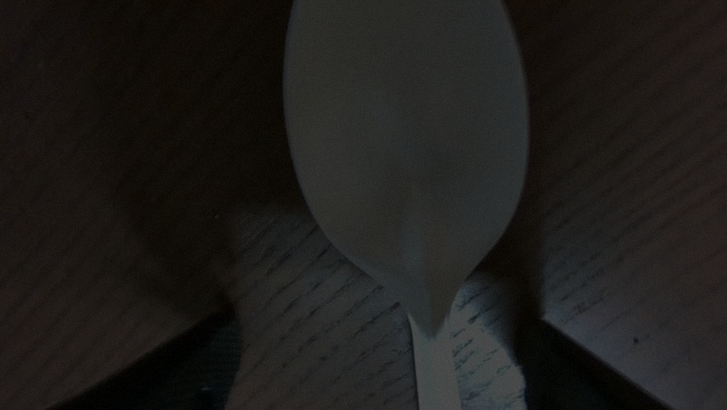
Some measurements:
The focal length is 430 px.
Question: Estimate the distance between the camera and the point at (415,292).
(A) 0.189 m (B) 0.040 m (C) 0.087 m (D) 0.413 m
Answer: (C) 0.087 m

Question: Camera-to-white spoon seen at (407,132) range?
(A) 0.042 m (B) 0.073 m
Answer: (B) 0.073 m

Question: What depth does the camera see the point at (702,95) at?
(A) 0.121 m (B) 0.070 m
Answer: (B) 0.070 m

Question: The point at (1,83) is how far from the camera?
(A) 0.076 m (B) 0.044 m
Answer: (A) 0.076 m

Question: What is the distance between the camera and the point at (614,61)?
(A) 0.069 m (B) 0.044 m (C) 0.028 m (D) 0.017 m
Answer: (A) 0.069 m

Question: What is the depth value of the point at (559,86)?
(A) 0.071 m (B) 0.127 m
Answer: (A) 0.071 m

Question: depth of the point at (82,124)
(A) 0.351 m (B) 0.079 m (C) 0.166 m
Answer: (B) 0.079 m

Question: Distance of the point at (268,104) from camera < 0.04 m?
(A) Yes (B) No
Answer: (B) No

